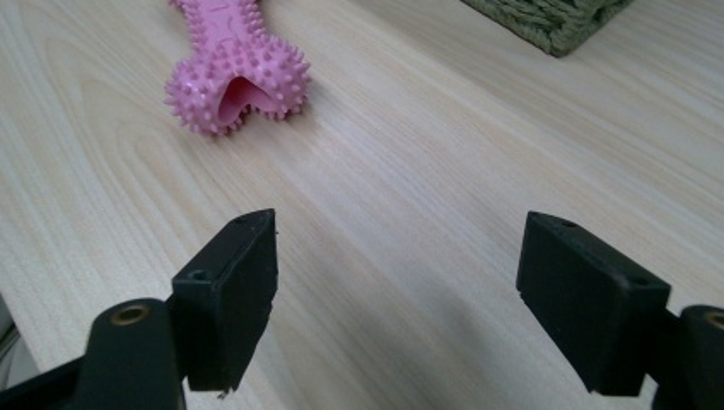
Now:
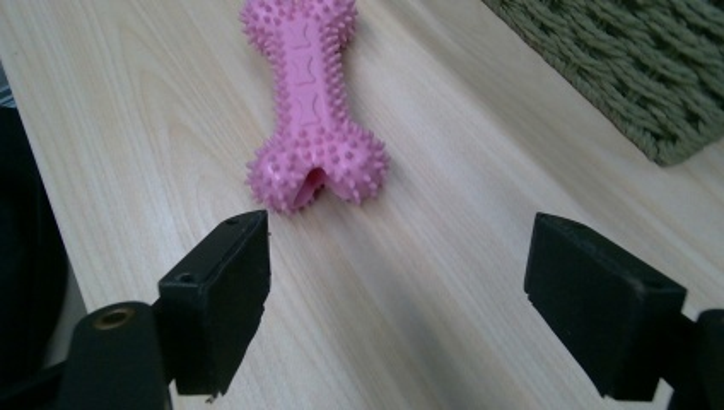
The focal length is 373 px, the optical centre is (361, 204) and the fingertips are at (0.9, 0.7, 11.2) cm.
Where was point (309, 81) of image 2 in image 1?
[222, 7]
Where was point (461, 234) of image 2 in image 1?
[396, 138]
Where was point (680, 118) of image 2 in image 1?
[559, 2]
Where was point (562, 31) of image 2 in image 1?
out of view
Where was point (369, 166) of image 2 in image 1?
[289, 67]
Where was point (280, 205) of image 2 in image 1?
[204, 117]
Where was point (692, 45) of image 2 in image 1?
out of view
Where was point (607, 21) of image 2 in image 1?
out of view
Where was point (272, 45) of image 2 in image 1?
out of view
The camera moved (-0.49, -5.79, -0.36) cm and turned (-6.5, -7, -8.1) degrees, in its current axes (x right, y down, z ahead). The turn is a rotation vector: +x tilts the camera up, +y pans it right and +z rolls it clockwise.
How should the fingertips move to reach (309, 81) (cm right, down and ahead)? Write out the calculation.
In image 1: (222, 7)
Lens distortion: small
With the camera's turn undone = (222, 7) rotated by (6.5, 7, 8.1) degrees = (297, -58)
Disparity in y = -58 - 81 = -139 px
Pixels from centre = -58 - 204 = -262 px
Depth = (focal length * move down - pixels from centre * move ahead) / disparity = (373 * (-5.79) - (-262) * (-0.36)) / (-139) = (-2159.67 - 94.32) / (-139) = -2253.99 / (-139) = 16.2 cm
Right of the camera = (x - centre x) * depth / focal length = (309 - 361) * 16.2 / 373 = -2.3 cm
Down from the camera = (y - centre y) * depth / focal length = (81 - 204) * 16.2 / 373 = -5.3 cm
From the fingertips = (right, down, depth) - fingertips = (-2.3, -5.3, 16.2) - (0.9, 0.7, 11.2) = (-3.2, -6.0, 5.0) cm
Would closing now pinch that exact spot? no
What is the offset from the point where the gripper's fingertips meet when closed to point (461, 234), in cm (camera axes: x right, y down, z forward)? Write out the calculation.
In image 1: (396, 138)
Lens distortion: small
With the camera's turn undone = (396, 138) rotated by (6.5, 7, 8.1) degrees = (457, 101)
Disparity in y = 101 - 234 = -133 px
Pixels from centre = 101 - 204 = -103 px
Depth = (focal length * move down - pixels from centre * move ahead) / disparity = (373 * (-5.79) - (-103) * (-0.36)) / (-133) = (-2159.67 - 37.08) / (-133) = -2196.75 / (-133) = 16.5 cm
Right of the camera = (x - centre x) * depth / focal length = (461 - 361) * 16.5 / 373 = 4.4 cm
Down from the camera = (y - centre y) * depth / focal length = (234 - 204) * 16.5 / 373 = 1.3 cm
From the fingertips = (right, down, depth) - fingertips = (4.4, 1.3, 16.5) - (0.9, 0.7, 11.2) = (3.5, 0.6, 5.3) cm
Would closing now pinch that exact spot? no
